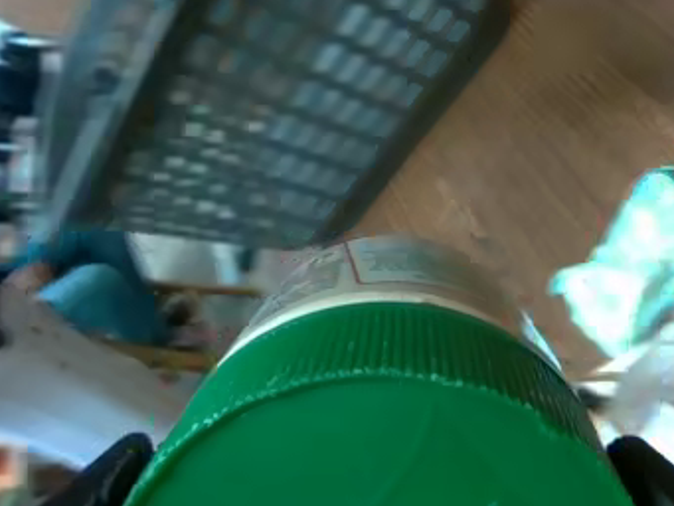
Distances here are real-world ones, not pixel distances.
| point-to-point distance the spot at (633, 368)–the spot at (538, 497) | 11.4 inches. |
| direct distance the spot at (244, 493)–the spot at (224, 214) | 21.4 inches. |
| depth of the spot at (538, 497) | 2.8 inches. |
